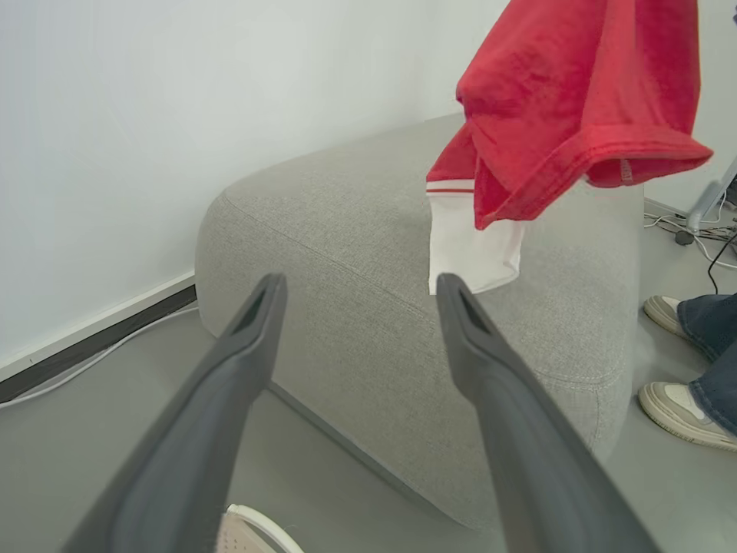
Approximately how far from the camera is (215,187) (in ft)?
2.06

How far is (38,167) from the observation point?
1.304 feet

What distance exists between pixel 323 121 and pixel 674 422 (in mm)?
868

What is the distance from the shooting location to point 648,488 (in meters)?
0.58

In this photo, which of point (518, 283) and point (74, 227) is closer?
point (518, 283)

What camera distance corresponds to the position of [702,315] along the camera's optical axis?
833mm

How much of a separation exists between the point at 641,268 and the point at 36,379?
4.852 feet

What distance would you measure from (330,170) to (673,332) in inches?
36.20

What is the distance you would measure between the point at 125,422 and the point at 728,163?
1914mm

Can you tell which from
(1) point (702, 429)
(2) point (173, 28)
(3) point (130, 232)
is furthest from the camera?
(1) point (702, 429)

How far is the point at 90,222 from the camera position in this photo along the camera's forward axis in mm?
480

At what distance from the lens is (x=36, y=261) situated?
44.3 cm

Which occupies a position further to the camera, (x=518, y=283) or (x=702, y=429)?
(x=702, y=429)

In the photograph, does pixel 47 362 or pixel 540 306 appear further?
pixel 47 362

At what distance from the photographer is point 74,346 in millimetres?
534

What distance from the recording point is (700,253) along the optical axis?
1351 mm

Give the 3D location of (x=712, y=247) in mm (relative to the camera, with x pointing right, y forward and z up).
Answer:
(1281, 1403, 107)

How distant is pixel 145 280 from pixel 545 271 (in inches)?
23.47

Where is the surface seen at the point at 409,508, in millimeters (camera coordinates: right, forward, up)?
(53, 493, -304)

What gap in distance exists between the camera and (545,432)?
68 mm

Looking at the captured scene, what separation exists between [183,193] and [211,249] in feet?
0.62

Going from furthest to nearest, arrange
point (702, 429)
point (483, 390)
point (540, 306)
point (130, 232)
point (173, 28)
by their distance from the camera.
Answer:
point (702, 429), point (130, 232), point (173, 28), point (540, 306), point (483, 390)

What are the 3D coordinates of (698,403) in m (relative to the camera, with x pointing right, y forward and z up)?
(0.566, 0.650, -0.219)
